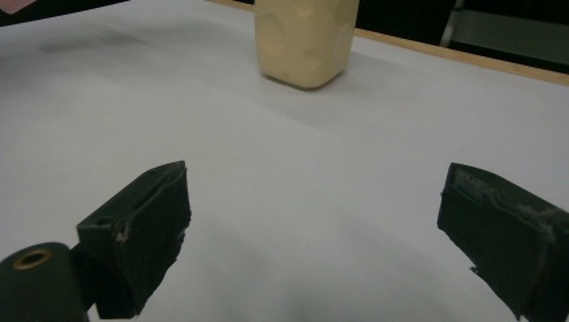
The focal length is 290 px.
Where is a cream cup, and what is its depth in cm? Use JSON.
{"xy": [305, 36], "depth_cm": 25.7}
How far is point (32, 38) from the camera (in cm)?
40.4
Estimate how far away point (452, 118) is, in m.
0.264
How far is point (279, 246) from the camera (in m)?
0.165
